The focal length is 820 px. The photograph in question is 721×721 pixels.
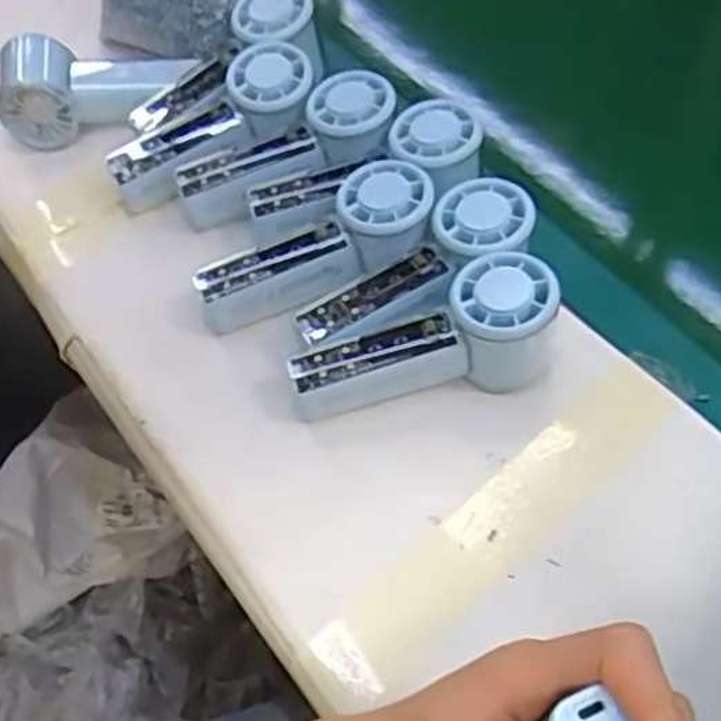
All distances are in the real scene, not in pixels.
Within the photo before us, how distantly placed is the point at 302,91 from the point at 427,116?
89mm

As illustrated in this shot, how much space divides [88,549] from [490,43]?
0.89 metres

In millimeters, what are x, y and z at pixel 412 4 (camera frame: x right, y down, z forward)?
(67, -443, 1166)

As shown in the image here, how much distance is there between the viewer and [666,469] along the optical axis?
43.6 cm

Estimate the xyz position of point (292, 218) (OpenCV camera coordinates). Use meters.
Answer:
(-0.042, -0.082, 0.535)

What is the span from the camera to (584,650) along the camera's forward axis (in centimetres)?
23.5

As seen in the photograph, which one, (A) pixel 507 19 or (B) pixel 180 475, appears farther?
(A) pixel 507 19

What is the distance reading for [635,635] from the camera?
0.23 m

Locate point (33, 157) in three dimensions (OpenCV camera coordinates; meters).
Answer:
(-0.237, -0.139, 0.629)

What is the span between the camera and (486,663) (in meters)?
0.26

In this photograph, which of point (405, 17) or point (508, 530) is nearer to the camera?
point (508, 530)

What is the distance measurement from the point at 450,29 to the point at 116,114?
676 mm

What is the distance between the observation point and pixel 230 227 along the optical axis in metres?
0.57

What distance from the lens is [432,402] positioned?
1.562ft

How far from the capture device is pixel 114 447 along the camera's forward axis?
120.6 centimetres

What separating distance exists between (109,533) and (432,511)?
2.847 feet

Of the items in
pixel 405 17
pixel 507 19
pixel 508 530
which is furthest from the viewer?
pixel 405 17

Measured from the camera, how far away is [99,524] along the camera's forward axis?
118.0cm

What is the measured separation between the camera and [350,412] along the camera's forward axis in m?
0.48

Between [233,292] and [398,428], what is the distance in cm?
12.9

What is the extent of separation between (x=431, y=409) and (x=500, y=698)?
0.24 metres

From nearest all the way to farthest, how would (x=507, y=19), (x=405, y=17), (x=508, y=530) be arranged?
(x=508, y=530) < (x=507, y=19) < (x=405, y=17)
